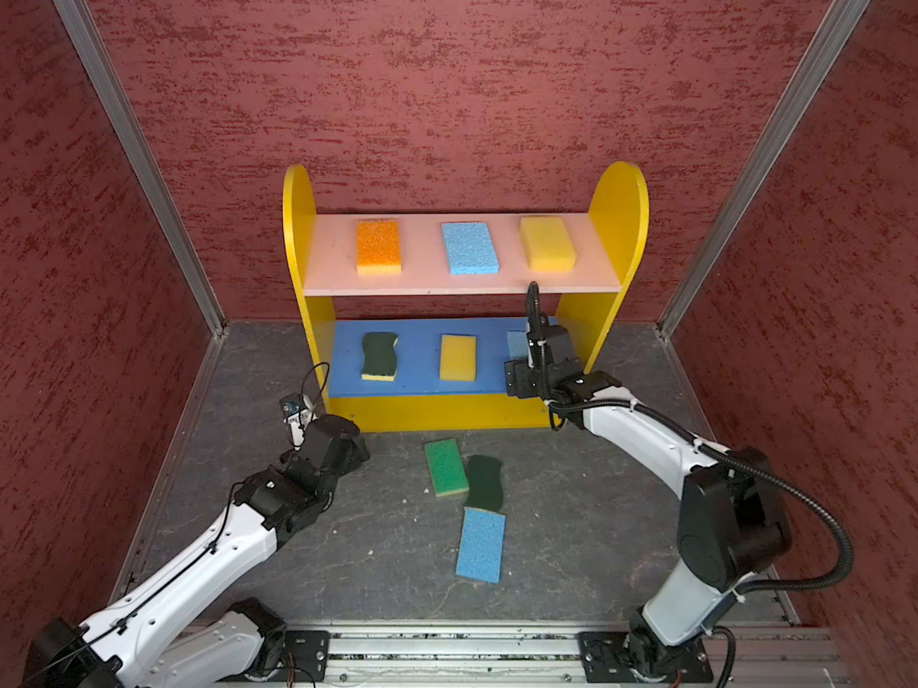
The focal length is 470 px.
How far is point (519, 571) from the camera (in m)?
0.849
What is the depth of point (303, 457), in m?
0.600
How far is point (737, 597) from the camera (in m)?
0.521
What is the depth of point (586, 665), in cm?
75.1
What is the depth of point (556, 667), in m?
0.756
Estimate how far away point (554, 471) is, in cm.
97.8
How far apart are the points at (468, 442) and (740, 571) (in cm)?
58.8
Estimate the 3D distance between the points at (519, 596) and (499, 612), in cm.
4.6
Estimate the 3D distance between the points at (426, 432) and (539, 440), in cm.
24.5
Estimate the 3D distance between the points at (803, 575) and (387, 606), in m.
0.735
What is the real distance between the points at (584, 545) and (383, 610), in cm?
38.4
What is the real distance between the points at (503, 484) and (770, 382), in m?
0.551
